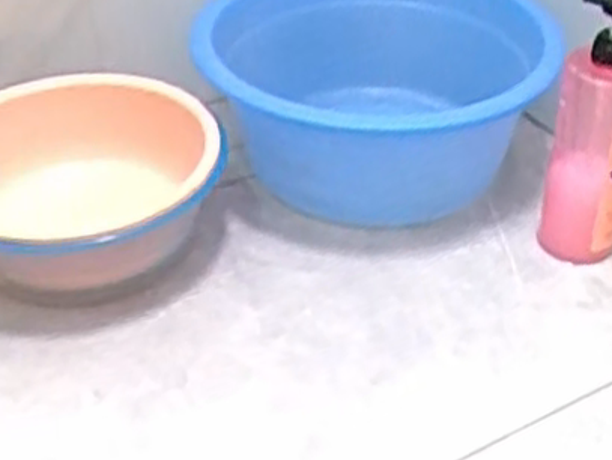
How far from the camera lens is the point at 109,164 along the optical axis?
42.43 inches

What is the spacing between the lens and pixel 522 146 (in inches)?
45.36

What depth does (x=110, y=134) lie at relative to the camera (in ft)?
3.484

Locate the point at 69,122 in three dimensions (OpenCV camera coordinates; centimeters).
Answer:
(-25.2, -11.5, 105.5)

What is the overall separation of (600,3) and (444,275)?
29.9cm

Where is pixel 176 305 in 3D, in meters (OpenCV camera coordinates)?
(-0.122, 0.072, 0.936)

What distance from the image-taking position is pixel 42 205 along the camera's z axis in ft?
3.491

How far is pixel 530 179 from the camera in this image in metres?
1.108

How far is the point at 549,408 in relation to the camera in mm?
823

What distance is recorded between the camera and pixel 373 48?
3.952ft

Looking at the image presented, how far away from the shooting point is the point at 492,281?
0.946 meters

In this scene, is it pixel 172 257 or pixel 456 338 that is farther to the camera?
pixel 172 257

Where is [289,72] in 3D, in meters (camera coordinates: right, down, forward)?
(-0.020, -0.192, 1.191)

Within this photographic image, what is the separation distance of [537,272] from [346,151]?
0.747 feet

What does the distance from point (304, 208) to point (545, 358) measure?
0.970 feet

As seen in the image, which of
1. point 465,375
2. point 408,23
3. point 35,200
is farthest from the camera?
point 408,23

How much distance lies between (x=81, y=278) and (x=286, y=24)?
370 millimetres

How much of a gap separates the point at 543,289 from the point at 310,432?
0.280 meters

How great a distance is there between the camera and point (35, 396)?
0.873m

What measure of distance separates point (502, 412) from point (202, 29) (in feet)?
1.796

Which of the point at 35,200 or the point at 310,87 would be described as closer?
the point at 35,200

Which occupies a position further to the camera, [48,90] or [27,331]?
[48,90]

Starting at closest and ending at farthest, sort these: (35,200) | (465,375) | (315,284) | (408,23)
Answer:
(465,375)
(315,284)
(35,200)
(408,23)
